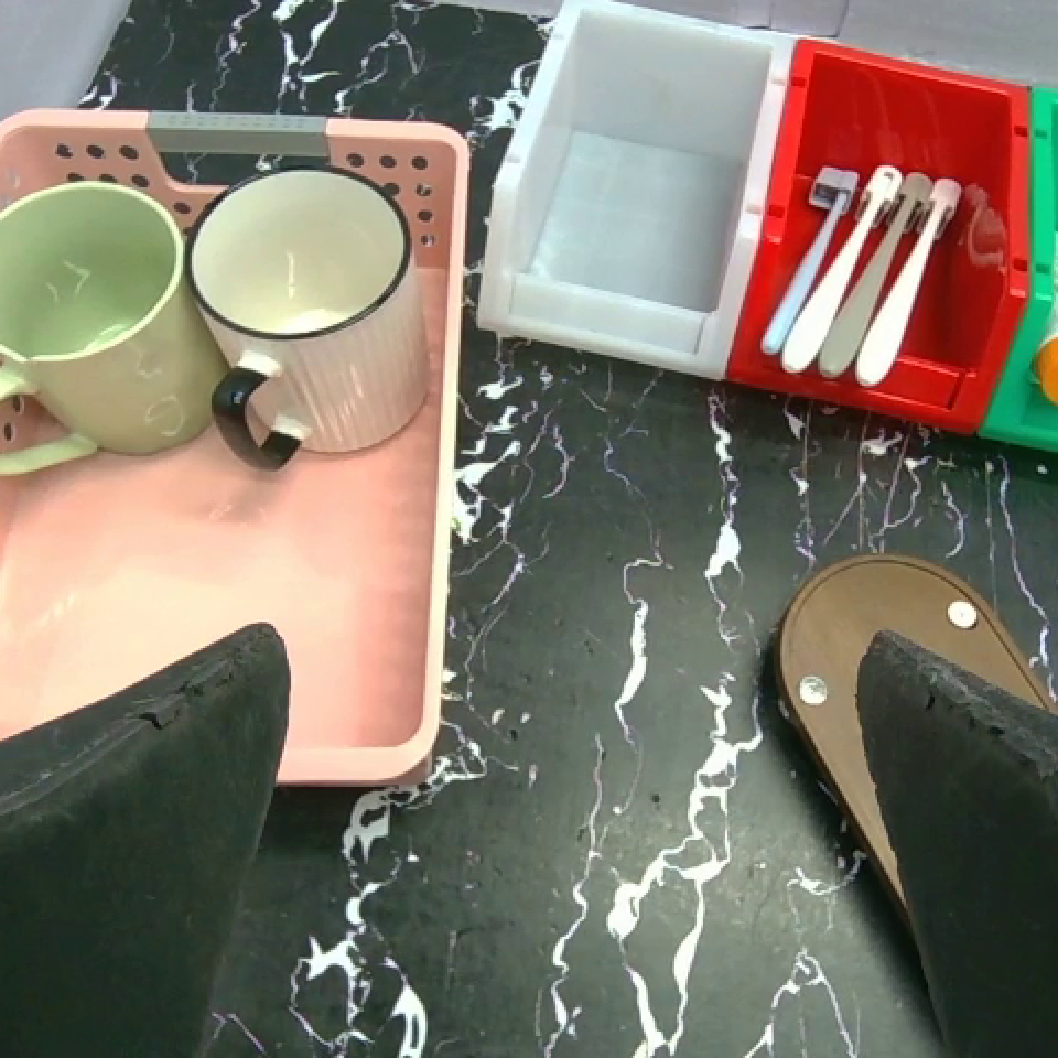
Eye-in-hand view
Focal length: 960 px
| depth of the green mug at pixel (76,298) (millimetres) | 415 |
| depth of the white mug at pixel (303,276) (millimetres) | 407 |
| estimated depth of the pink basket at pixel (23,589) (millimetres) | 402 |
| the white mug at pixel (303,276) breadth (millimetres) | 80 |
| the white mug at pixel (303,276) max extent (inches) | 4.6 |
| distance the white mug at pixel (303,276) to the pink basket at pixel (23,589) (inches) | 7.0 |
